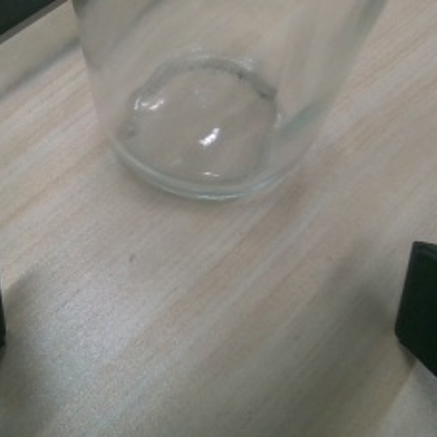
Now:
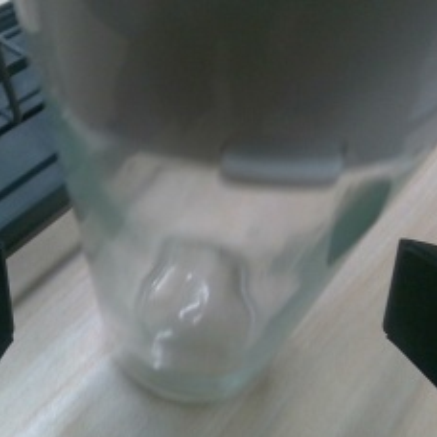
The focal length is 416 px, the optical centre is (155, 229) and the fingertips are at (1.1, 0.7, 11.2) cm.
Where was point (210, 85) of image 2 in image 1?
out of view
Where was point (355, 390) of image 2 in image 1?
[410, 199]
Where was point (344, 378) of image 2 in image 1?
[396, 187]
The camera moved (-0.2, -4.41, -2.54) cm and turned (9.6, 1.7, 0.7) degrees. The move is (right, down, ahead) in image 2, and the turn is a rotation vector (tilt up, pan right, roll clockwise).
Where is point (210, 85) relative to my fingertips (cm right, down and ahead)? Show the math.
Match in image 1: out of view, so can't triangulate
Depth ≈ 7.8 cm
Right of the camera = (x - centre x) · depth / focal length = (210 - 155) · 7.8 / 416 = 1.0 cm
Down from the camera = (y - centre y) · depth / focal length = (85 - 229) · 7.8 / 416 = -2.7 cm
Offset = (right, down, depth) - fingertips = (1.0, -2.7, 7.8) - (1.1, 0.7, 11.2) = (-0.1, -3.4, -3.4) cm
Would closing now pinch that exact spot? no
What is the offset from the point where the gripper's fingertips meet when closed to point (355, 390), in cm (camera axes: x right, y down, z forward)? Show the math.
Match in image 1: (410, 199)
Lens distortion: small
With the camera's turn undone = (410, 199) rotated by (-9.6, -1.7, -0.7) degrees = (394, 266)
Shift in y = 266 - 390 = -124 px
Pixels from centre = 266 - 229 = 37 px
Depth = (focal length · move down - pixels from centre · move ahead) / shift = (416 · (-4.41) - 37 · (-2.54)) / (-124) = (-1834.56 - (-93.98)) / (-124) = -1740.58 / (-124) = 14.0 cm
Right of the camera = (x - centre x) · depth / focal length = (355 - 155) · 14.0 / 416 = 6.7 cm
Down from the camera = (y - centre y) · depth / focal length = (390 - 229) · 14.0 / 416 = 5.4 cm
Offset = (right, down, depth) - fingertips = (6.7, 5.4, 14.0) - (1.1, 0.7, 11.2) = (5.6, 4.7, 2.8) cm
Would closing now pinch that exact spot? no
